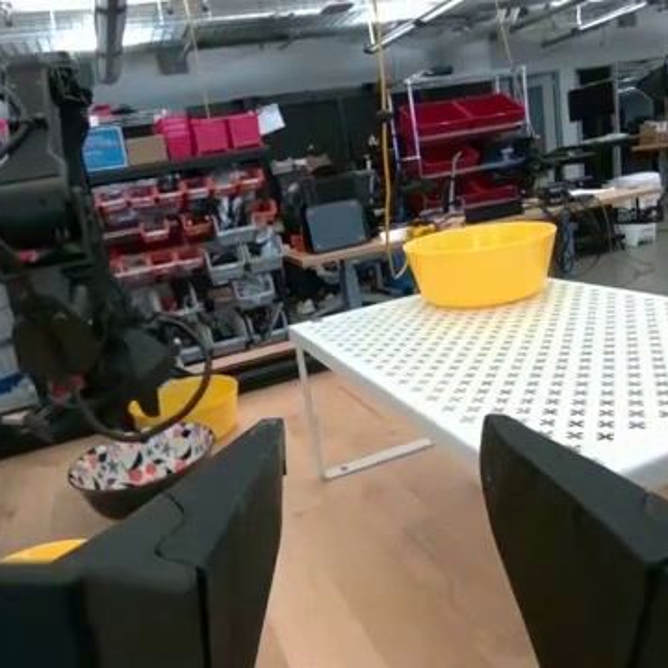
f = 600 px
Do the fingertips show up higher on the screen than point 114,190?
No.
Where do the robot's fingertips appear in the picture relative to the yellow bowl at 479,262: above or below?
Below.
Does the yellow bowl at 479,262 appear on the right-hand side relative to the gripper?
Yes.
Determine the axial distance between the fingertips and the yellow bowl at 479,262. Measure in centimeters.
About 33 cm.
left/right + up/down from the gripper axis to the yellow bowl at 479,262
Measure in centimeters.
10 cm to the right; 5 cm down.
